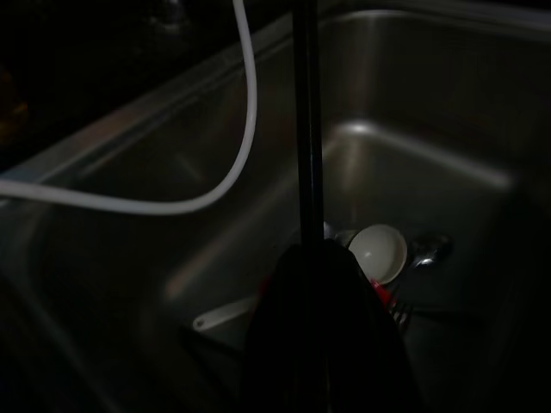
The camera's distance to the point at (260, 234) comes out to forty-five centimetres.
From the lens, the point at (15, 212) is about twenty-four centimetres away.
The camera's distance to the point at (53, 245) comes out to twenty-five centimetres.
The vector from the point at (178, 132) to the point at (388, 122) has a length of thirty-three centimetres.
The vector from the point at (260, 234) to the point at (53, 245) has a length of twenty-four centimetres.
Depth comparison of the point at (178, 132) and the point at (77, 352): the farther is the point at (178, 132).
